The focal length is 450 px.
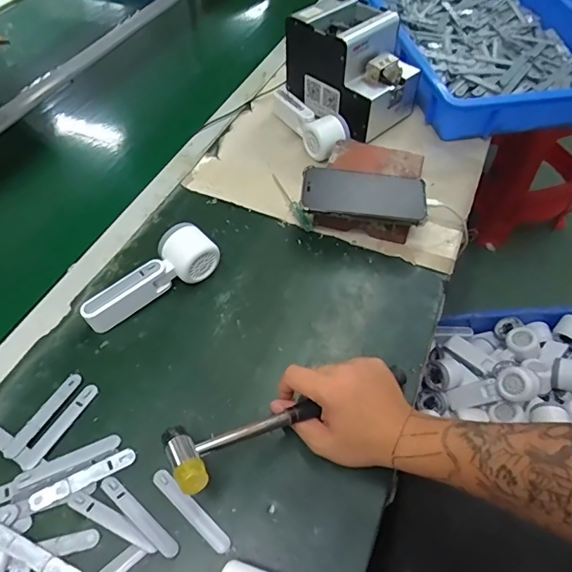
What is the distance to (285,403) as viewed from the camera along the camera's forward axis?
456mm

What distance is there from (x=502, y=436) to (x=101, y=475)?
362 millimetres

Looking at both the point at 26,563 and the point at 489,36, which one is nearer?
the point at 26,563

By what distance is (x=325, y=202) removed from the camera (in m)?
0.587

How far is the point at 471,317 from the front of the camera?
100.5cm

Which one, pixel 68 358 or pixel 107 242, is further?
pixel 107 242

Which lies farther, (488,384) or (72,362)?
(488,384)

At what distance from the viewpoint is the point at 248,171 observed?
69.0cm

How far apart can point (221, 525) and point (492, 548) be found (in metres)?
0.296

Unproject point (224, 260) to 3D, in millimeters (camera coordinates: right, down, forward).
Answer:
(-80, -34, 591)

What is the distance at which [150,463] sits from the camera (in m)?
0.436

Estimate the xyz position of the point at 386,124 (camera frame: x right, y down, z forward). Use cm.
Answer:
(16.1, -25.9, 72.1)

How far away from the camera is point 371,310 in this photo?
0.554m

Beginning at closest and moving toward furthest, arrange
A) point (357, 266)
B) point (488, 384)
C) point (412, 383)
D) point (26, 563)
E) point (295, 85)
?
point (26, 563) < point (412, 383) < point (357, 266) < point (295, 85) < point (488, 384)

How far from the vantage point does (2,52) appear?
0.883 metres

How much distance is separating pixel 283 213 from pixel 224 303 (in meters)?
0.168

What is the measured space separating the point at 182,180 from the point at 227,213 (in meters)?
0.098

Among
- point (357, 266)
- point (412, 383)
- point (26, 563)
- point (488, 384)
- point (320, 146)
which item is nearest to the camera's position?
point (26, 563)

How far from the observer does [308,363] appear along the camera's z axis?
50.5 cm

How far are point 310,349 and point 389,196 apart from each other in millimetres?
233

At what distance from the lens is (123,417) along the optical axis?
1.521 feet

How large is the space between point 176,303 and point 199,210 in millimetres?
154

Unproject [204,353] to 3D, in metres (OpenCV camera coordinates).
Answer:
(-0.093, 0.077, 0.514)
